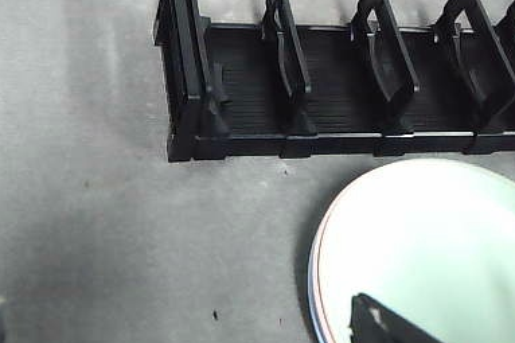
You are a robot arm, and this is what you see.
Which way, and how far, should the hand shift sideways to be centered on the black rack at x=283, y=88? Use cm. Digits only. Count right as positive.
7.7
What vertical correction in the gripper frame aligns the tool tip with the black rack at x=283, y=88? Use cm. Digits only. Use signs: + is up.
-3.2
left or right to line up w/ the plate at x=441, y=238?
right
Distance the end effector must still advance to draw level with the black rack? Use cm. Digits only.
34.2
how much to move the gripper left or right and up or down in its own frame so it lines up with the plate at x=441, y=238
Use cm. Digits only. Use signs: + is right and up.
18.5, -12.7
